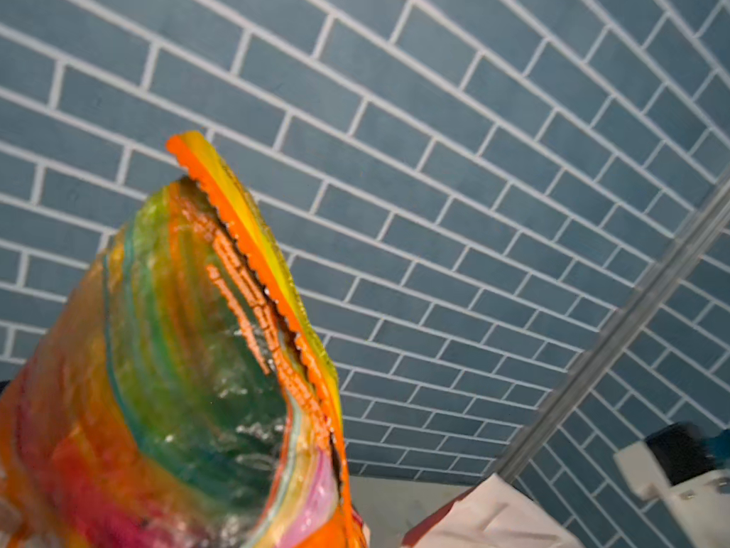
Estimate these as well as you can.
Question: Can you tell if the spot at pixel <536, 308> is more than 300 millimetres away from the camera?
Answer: Yes.

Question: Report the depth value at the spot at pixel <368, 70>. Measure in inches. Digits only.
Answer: 19.1

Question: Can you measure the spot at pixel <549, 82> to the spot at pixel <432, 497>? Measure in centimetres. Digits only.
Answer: 58.5

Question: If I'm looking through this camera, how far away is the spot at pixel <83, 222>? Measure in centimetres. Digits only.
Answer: 42.8

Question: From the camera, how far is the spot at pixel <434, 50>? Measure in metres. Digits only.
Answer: 0.505

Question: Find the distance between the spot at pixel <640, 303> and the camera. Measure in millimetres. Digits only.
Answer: 812

